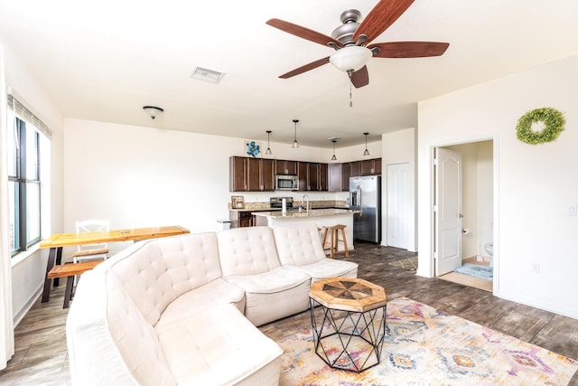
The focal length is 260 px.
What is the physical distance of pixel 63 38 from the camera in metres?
2.28

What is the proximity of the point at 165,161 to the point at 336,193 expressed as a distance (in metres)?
4.89

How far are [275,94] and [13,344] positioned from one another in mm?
3576

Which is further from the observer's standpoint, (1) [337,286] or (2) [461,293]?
(2) [461,293]

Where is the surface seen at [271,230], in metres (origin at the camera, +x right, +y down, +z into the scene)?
(-0.22, 0.46, 3.27)

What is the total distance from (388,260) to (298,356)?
11.0 feet

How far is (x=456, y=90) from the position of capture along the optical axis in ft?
11.8

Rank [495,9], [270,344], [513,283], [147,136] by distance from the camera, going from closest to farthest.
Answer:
[270,344]
[495,9]
[513,283]
[147,136]

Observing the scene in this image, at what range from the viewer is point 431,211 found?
395 centimetres

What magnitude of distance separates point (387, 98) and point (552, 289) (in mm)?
2971

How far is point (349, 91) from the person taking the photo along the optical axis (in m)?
3.37

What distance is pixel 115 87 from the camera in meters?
3.33

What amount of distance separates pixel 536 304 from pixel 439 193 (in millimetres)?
1691

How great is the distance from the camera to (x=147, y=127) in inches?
212

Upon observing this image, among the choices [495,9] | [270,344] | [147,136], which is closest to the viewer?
[270,344]

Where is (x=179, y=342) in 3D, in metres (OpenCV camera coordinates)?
(-0.66, 0.89, 1.57)

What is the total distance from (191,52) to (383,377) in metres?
3.17

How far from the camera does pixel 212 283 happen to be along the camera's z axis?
2525 millimetres

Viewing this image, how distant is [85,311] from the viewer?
1.01 metres

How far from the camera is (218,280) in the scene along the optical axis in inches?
102

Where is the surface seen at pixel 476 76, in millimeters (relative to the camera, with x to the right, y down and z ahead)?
(2224, -1383, 3111)

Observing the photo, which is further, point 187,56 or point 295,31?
point 187,56

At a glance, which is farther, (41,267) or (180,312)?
(41,267)
